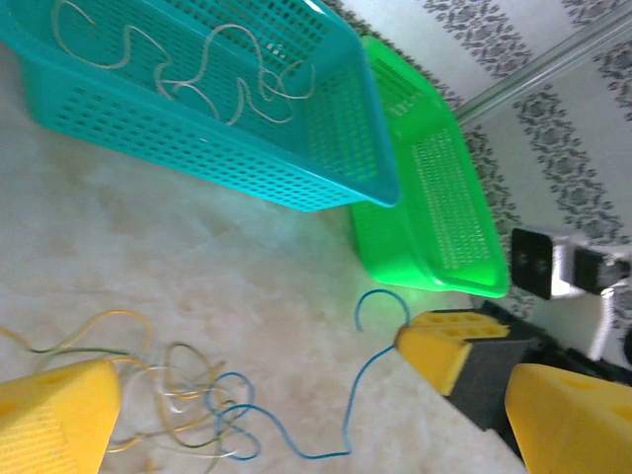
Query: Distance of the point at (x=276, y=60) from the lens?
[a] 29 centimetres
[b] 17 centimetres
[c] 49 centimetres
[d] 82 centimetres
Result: c
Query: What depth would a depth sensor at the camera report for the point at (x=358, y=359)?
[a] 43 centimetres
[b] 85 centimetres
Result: a
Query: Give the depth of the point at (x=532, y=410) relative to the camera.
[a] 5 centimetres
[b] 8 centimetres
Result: b
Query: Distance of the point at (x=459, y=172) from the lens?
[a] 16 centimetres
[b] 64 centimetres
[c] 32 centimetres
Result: b
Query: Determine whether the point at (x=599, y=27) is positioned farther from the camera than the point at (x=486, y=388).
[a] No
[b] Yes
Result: b
